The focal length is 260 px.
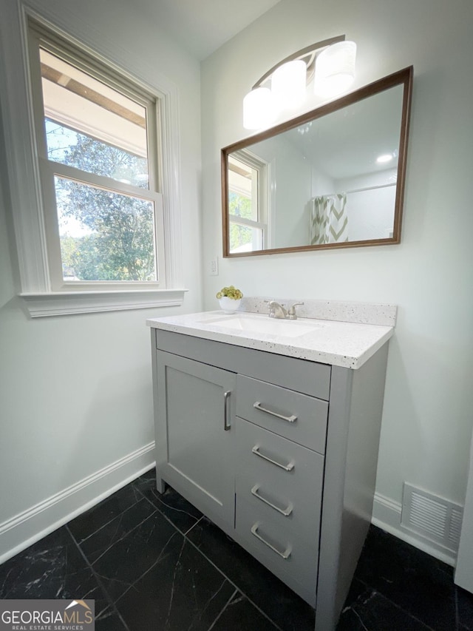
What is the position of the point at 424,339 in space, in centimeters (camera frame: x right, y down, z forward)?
(75, 9, 102)

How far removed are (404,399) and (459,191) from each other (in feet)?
2.69

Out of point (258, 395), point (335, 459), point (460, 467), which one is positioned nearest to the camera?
point (335, 459)

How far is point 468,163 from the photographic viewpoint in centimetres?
88

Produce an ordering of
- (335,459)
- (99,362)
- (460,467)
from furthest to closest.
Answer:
(99,362), (460,467), (335,459)

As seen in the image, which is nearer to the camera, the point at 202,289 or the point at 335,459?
the point at 335,459

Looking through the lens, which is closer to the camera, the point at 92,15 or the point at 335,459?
the point at 335,459

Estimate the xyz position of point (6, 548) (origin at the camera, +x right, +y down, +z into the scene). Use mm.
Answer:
(-916, 926, 1019)

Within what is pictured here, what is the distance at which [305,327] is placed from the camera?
3.88ft

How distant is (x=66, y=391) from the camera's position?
1.17m

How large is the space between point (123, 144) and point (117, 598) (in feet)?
6.40

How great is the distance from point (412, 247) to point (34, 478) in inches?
72.2

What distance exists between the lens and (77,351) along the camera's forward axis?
120 cm

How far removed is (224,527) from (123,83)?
7.00 ft

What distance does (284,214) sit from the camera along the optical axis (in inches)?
52.8

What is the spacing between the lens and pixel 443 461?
3.34 feet

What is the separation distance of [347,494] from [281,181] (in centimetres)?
136

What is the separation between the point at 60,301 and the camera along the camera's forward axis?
111 centimetres

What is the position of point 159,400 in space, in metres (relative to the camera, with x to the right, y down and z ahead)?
(-0.37, 0.41, 1.23)

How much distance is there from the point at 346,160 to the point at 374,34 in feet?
1.46

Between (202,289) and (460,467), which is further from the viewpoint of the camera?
(202,289)

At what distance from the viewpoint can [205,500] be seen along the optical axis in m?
1.07

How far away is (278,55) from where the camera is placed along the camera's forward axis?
1254mm
